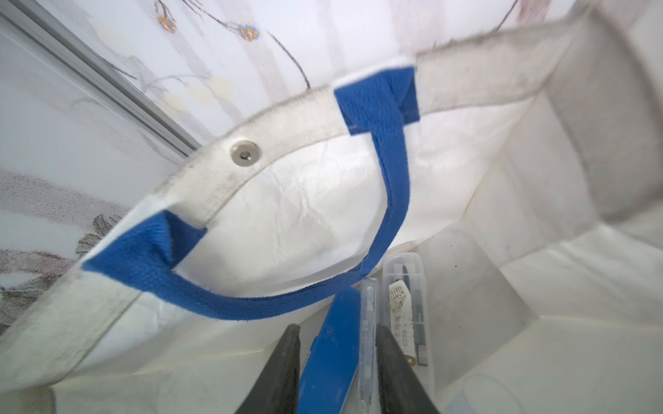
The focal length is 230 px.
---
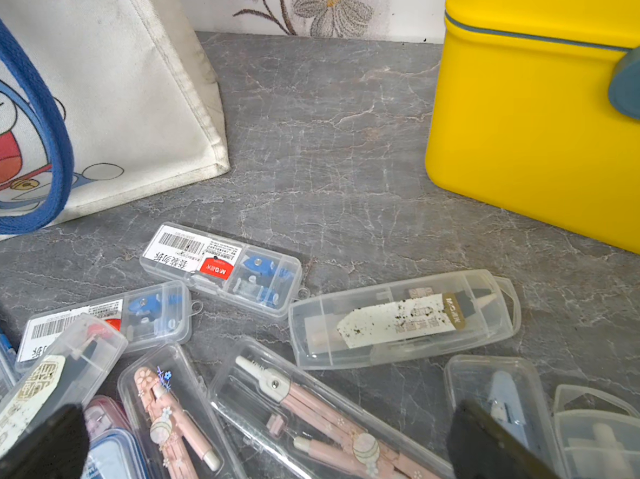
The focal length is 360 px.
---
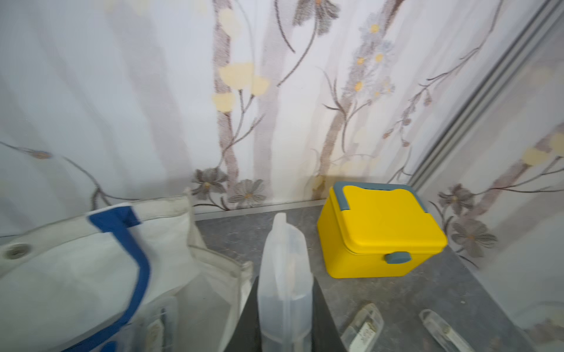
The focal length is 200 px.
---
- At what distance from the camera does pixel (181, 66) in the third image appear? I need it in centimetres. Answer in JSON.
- {"estimate_cm": 31.0}
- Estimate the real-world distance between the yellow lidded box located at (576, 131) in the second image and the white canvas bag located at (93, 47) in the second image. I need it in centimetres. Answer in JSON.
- {"estimate_cm": 28.5}
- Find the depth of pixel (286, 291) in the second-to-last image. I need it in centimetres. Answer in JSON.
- {"estimate_cm": 25.8}
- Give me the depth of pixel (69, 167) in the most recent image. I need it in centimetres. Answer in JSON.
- {"estimate_cm": 35.3}
